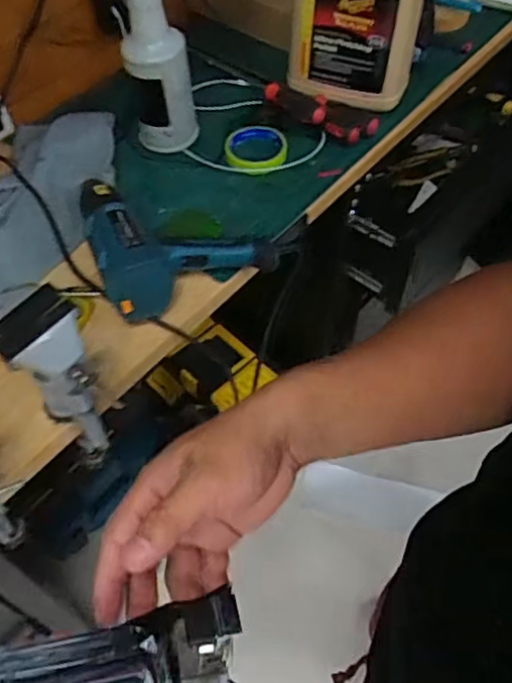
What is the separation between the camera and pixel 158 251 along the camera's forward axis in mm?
669

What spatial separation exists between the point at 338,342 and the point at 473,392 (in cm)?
84.9

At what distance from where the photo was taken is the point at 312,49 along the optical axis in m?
0.842

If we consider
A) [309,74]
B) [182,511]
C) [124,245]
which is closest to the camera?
[182,511]

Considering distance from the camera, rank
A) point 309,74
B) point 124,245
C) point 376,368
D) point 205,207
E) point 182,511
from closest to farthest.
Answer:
point 182,511 < point 376,368 < point 124,245 < point 205,207 < point 309,74

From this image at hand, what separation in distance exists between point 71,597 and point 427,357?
3.486 feet

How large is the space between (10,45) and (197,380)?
717 mm

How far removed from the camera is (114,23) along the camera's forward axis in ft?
3.076

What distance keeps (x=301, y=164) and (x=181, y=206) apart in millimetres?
174

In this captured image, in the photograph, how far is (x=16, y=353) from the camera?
1.644 feet

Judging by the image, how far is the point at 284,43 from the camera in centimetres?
98.4

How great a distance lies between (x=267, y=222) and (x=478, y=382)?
16.47 inches

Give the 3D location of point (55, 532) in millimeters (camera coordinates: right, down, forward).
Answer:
(-393, 371, 1215)

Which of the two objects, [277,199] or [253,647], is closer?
[277,199]

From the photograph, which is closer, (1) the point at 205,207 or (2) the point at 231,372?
(1) the point at 205,207

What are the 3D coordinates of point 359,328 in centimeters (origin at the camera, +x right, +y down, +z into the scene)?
(20.5, -2.8, 124.2)

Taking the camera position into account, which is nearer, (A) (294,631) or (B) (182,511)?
(B) (182,511)

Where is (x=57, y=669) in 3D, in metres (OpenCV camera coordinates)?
(-0.099, 0.162, 0.313)

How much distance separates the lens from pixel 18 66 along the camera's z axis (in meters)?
0.929

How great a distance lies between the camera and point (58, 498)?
47.47 inches

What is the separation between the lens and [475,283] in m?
0.431

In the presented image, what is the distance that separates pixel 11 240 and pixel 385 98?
561 millimetres

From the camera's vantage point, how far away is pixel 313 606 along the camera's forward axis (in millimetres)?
1246
